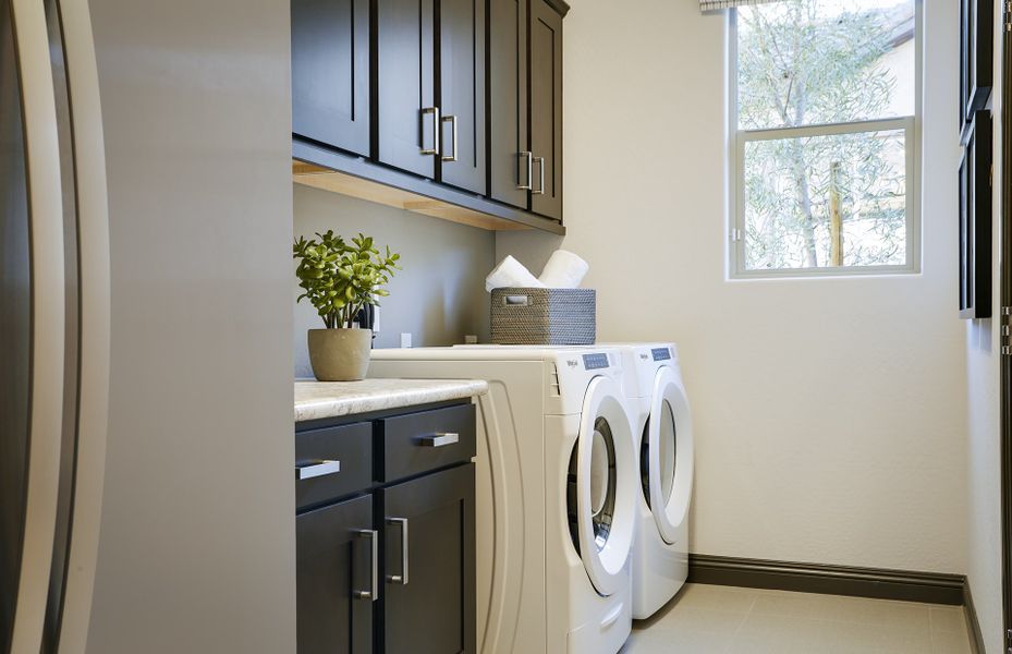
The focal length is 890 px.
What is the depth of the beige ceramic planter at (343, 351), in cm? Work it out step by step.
Edges: (307, 349), (371, 349)
True span ≈ 16.6 cm
Span in the image = 371 - 307 = 64 px
Distance = focal length · true span / span in the image = 890 · 16.6 / 64 = 230.8 cm
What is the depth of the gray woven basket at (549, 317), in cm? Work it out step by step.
Edges: (489, 315), (596, 316)
True span ≈ 39.4 cm
Span in the image = √((596 - 489)² + (316 - 315)²) = 107 px
Distance = focal length · true span / span in the image = 890 · 39.4 / 107 = 327.7 cm
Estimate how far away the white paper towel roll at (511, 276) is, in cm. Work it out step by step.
Edges: (485, 289), (544, 285)
True span ≈ 21.9 cm
Span in the image = √((544 - 485)² + (289 - 285)²) = 59 px
Distance = focal length · true span / span in the image = 890 · 21.9 / 59 = 330.4 cm
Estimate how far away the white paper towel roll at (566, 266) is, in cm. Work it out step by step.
Edges: (572, 252), (551, 288)
True span ≈ 16.4 cm
Span in the image = √((572 - 551)² + (288 - 252)²) = 42 px
Distance = focal length · true span / span in the image = 890 · 16.4 / 42 = 347.5 cm
